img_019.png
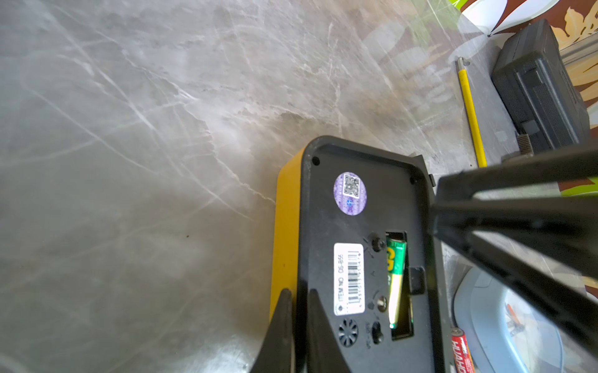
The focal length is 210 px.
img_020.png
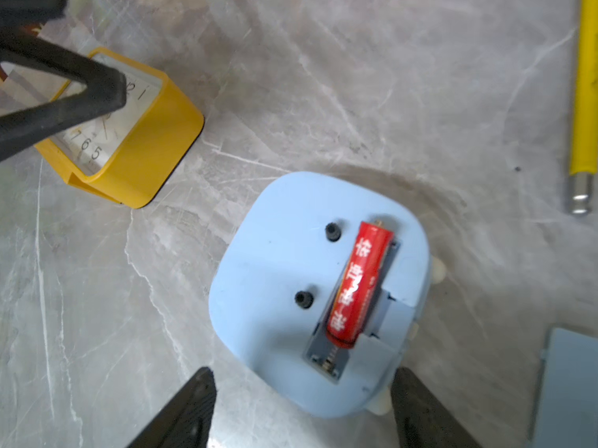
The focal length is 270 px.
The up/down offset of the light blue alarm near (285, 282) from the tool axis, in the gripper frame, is 16 mm up.
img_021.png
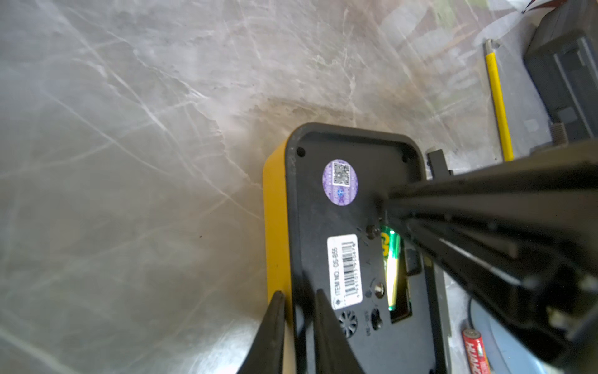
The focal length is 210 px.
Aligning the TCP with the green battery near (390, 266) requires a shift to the right.
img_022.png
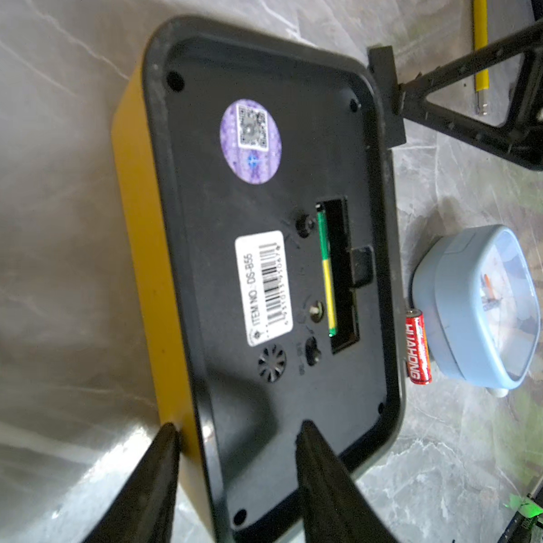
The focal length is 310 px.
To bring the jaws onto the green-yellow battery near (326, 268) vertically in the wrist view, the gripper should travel 36 mm up.
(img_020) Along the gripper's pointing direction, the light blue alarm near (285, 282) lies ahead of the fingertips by 34 mm.
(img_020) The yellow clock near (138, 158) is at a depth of 200 mm.
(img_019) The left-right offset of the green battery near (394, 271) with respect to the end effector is 58 mm right.
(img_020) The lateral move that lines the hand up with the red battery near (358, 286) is 21 mm right.
